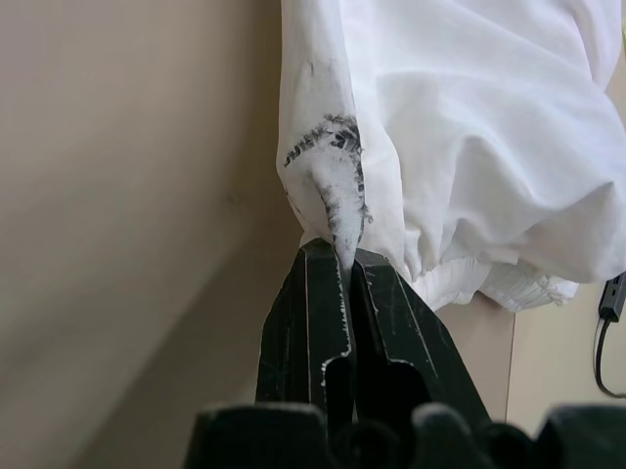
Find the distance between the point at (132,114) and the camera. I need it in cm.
9.2cm.
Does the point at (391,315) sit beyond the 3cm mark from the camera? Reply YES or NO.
YES.
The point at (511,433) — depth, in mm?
52mm.
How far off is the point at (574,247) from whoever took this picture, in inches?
5.8in.
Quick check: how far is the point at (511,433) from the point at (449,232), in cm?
8.4cm.
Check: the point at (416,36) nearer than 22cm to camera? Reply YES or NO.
YES.
